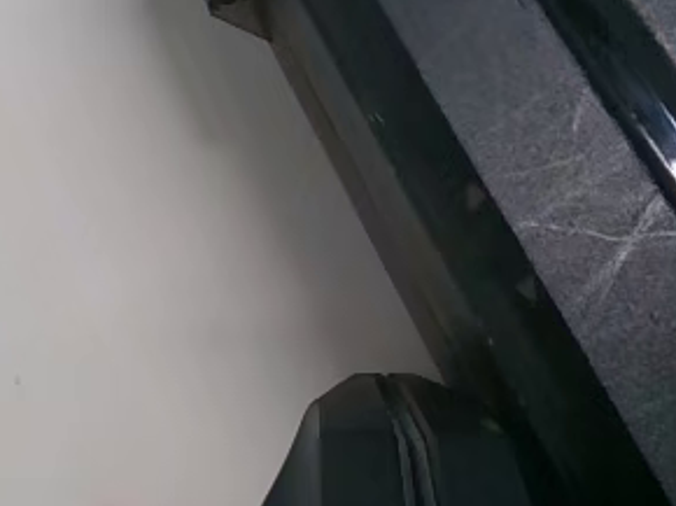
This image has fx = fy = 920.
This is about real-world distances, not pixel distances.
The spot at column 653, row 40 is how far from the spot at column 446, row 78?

0.018 meters.

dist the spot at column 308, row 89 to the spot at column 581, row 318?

0.046 meters.

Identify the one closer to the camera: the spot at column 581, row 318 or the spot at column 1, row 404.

The spot at column 581, row 318.

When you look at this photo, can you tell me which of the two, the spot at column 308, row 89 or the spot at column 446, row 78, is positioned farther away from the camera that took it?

The spot at column 308, row 89.

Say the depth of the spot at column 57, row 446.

0.096 meters.

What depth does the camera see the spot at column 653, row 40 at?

0.082 meters.

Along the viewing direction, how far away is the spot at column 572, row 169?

0.077 meters.

